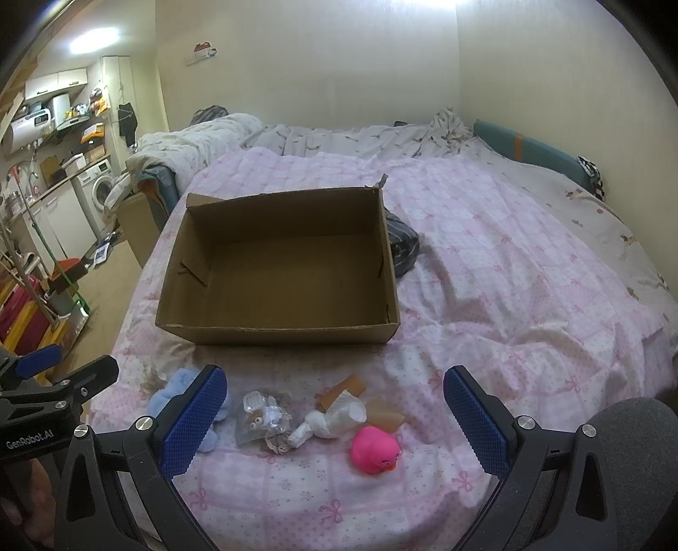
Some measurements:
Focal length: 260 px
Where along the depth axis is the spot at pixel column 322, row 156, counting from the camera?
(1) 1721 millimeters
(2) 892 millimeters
(2) 892 millimeters
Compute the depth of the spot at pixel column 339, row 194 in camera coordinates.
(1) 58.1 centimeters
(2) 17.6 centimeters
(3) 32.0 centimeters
(3) 32.0 centimeters
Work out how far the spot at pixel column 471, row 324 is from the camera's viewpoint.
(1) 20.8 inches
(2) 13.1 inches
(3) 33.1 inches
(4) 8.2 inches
(2) 13.1 inches
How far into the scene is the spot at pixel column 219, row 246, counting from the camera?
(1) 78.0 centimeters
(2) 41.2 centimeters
(2) 41.2 centimeters
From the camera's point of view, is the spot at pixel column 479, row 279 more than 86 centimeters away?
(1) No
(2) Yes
(1) No
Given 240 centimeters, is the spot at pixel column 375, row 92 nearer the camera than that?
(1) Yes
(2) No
(1) Yes
